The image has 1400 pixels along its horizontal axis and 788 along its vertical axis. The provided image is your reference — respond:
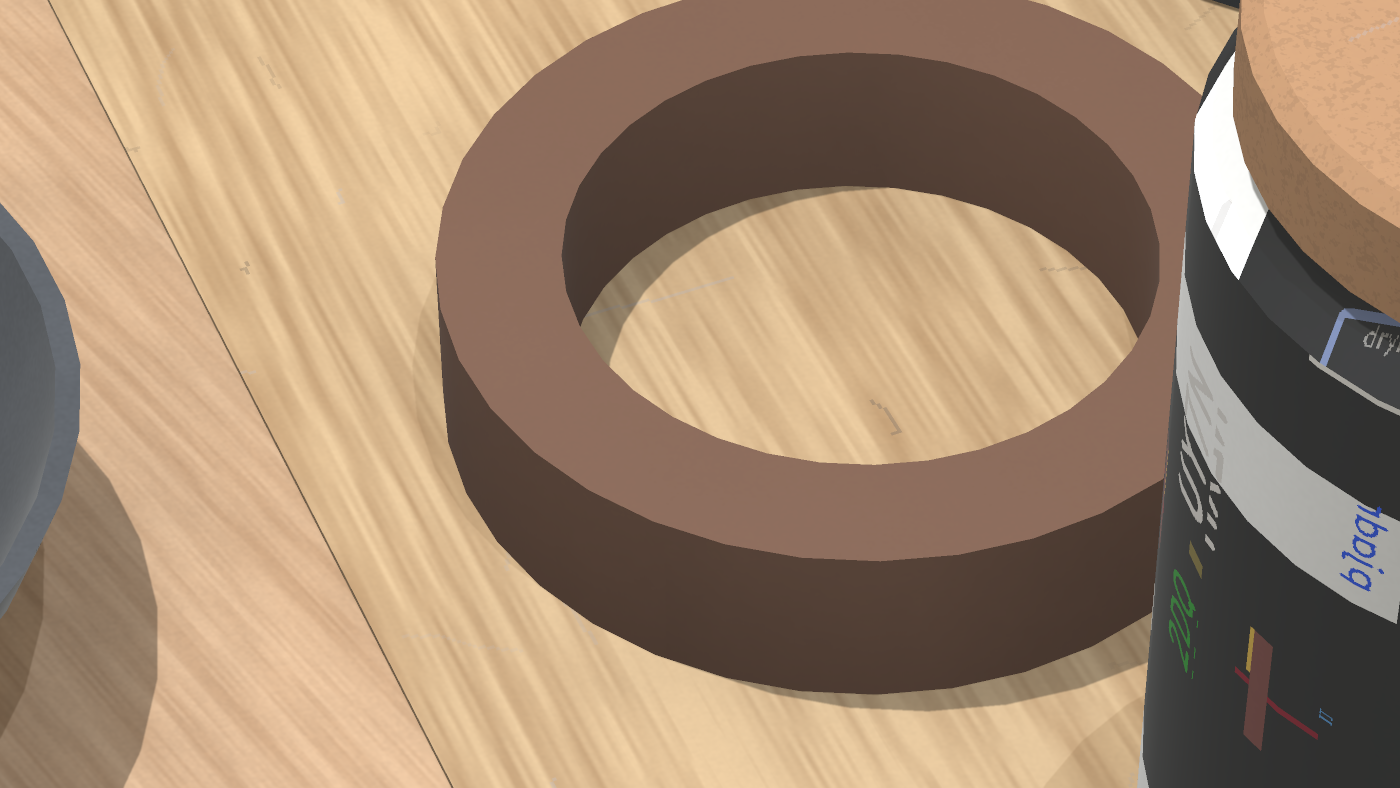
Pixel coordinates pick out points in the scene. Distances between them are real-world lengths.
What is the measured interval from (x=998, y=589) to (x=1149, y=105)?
0.082 metres

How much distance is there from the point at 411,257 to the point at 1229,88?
204mm

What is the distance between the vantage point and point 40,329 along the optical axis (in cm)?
60.8

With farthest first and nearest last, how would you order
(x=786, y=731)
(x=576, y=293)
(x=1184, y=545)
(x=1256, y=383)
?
(x=576, y=293) → (x=786, y=731) → (x=1184, y=545) → (x=1256, y=383)

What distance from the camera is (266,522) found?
2.089ft

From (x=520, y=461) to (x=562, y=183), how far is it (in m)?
0.046

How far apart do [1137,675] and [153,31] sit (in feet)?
0.585

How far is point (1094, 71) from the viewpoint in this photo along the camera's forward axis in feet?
2.163

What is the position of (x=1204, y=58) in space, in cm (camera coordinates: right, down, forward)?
(7.0, -4.7, 69.7)

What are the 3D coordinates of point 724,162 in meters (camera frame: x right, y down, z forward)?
(0.003, -0.031, 0.670)

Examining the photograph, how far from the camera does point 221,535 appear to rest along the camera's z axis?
25.01 inches

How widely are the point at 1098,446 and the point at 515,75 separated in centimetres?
12.4

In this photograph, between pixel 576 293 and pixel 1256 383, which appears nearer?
pixel 1256 383

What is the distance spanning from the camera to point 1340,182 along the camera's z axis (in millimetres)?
455

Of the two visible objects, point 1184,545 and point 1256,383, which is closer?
point 1256,383

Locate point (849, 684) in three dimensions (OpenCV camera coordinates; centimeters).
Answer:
(1.8, 3.6, 61.3)

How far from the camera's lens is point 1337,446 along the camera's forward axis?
18.48 inches

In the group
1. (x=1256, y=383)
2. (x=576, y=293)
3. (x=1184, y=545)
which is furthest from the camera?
(x=576, y=293)

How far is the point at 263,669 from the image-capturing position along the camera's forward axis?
0.619 m

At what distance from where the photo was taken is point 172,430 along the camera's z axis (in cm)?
64.8

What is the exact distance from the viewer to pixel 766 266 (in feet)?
2.192

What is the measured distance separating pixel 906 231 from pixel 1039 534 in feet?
0.273
